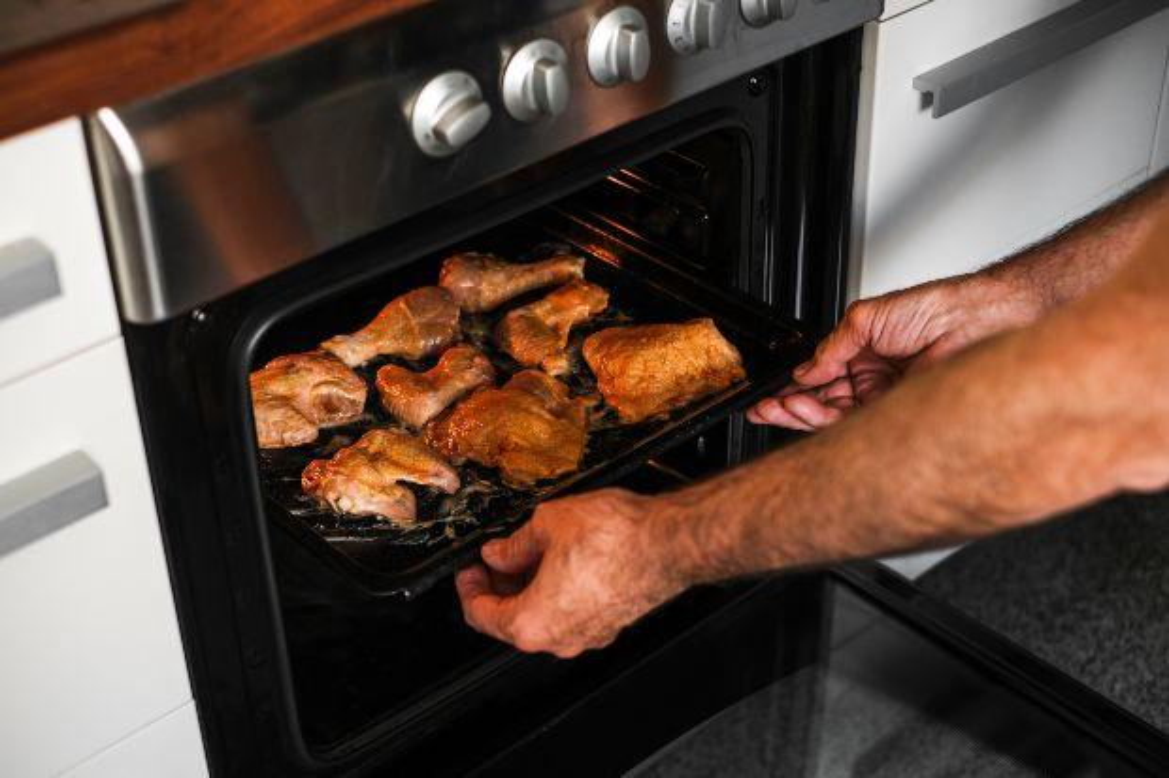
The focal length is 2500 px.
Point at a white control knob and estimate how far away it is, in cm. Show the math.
Pixel: (447, 113)
Endpoints: (425, 151), (470, 76)
Apparent span = √((470 − 425)² + (151 − 76)²) = 87 px
Real span ≈ 5.3 cm
Depth = focal length × real span / apparent span = 2500 × 5.3 / 87 = 152.3 cm
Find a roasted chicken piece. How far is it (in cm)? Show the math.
Pixel: (517, 428)
Endpoints: (427, 434), (587, 424)
Apparent span = √((587 − 427)² + (434 − 424)²) = 160 px
Real span ≈ 11.3 cm
Depth = focal length × real span / apparent span = 2500 × 11.3 / 160 = 176.6 cm
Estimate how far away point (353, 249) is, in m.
1.566
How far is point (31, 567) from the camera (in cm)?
149.3
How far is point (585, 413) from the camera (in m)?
1.795
